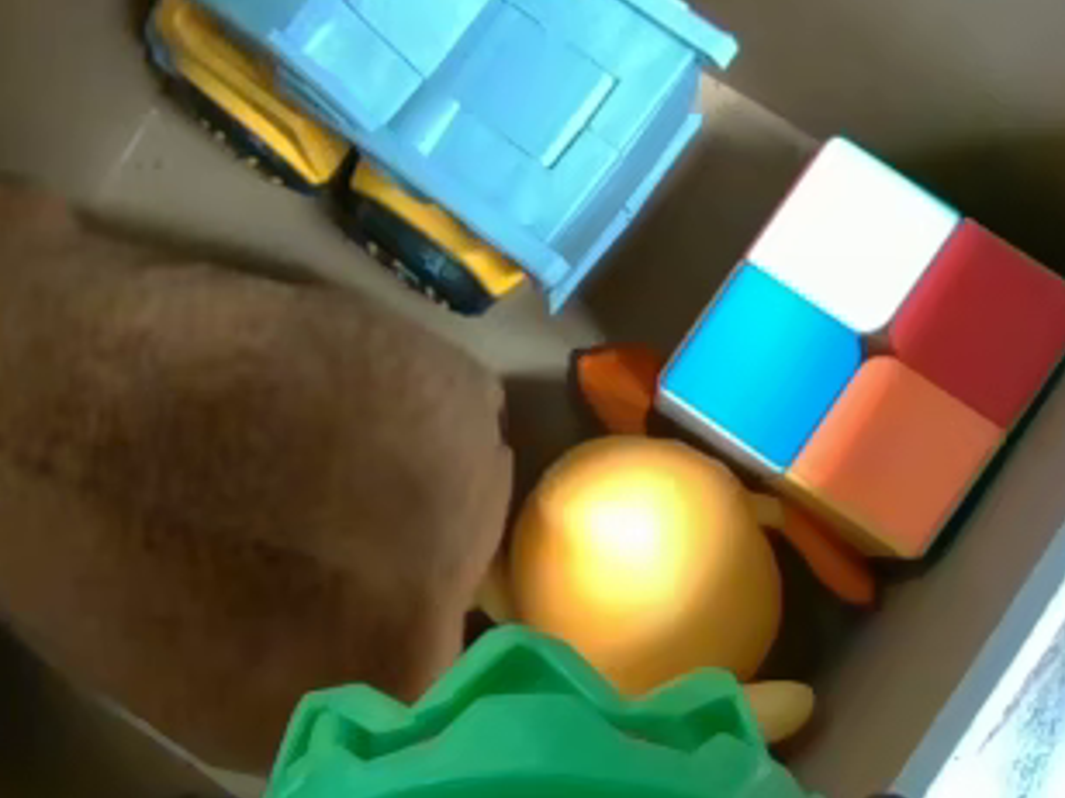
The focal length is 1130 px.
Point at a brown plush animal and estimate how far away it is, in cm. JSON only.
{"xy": [188, 454], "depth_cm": 15.1}
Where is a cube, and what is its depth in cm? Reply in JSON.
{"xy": [890, 464], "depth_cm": 16.9}
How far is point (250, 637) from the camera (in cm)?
15.2
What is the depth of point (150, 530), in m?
0.149
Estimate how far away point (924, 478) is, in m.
0.169
